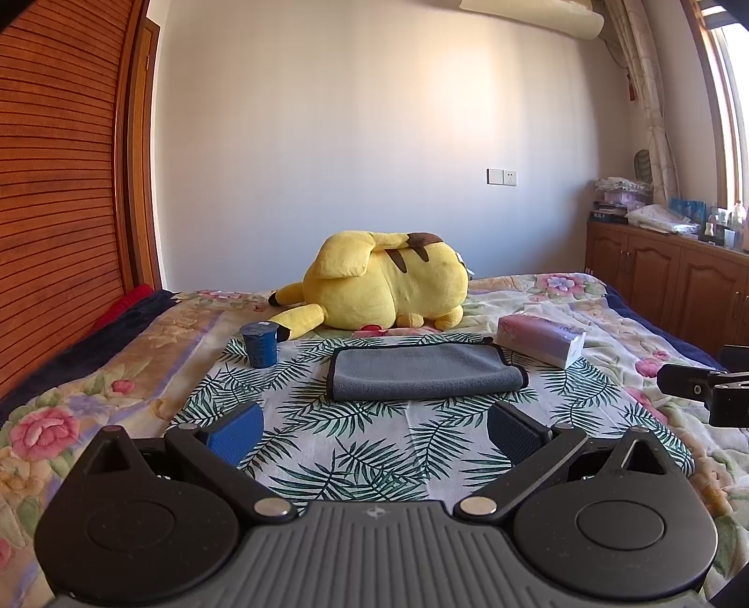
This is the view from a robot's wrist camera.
[request] If the robot exchanged the positions of the blue cup and the yellow plush toy, would the yellow plush toy appear on the right or left of the blue cup?
[reply] Left.
[request] In a right-to-left scan of the image, is the blue cup met before or after the midpoint?
[reply] After.
